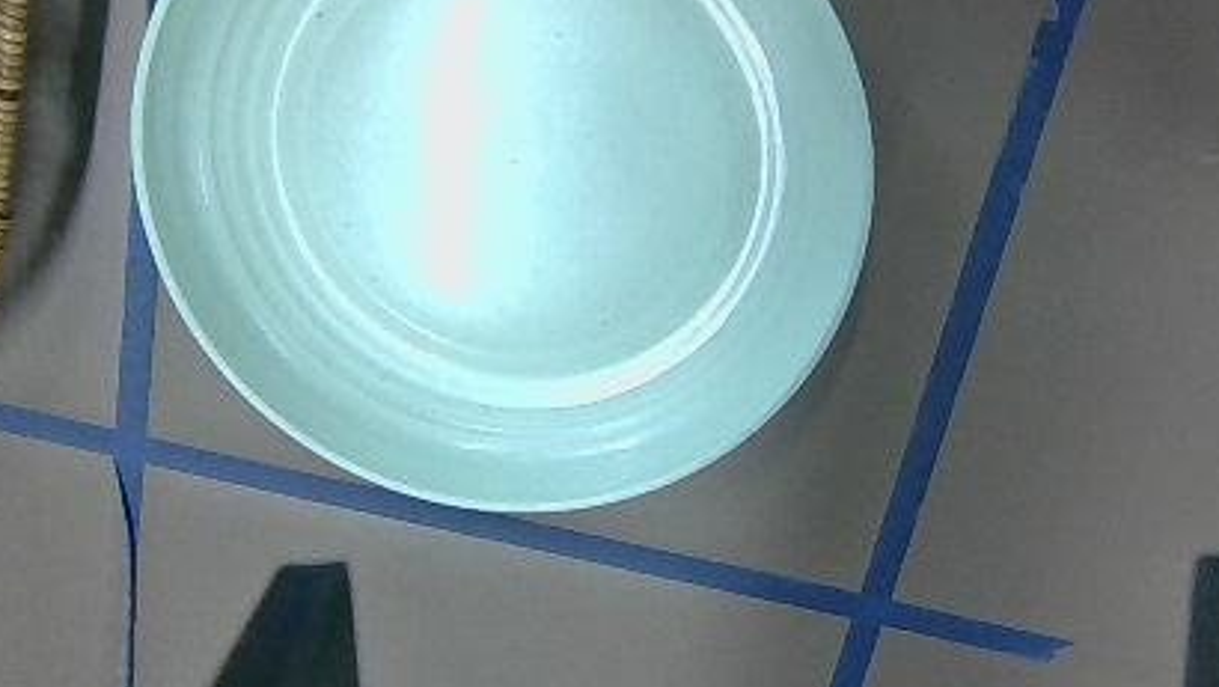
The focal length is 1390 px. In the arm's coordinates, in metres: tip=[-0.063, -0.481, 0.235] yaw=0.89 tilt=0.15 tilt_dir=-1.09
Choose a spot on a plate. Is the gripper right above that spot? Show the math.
Plate: at (503, 123)
Spot straight below the gripper: (776, 116)
Gap right in the picture ≈ -0.074 m
Gap up in the picture ≈ -0.004 m
Picture right, in the arm's axes = (cos(yaw), sin(yaw)) = (cos(0.89), sin(0.89)) = (0.629, 0.777)
Picture up, in the arm's axes = (-sin(yaw), cos(yaw)) = (-0.777, 0.629)
Move = gap right * picture right + gap up * picture up = -0.074 * (0.629, 0.777) + (-0.004) * (-0.777, 0.629) = (-0.043, -0.060) m
Target = tip + move = (-0.063, -0.481) + (-0.043, -0.060) = (-0.106, -0.541) m
Distance to move = sqrt((-0.043)^2 + (-0.060)^2) = 0.074 m
Lined up (within 0.02 m)? 0.074 >= 0.02, so no
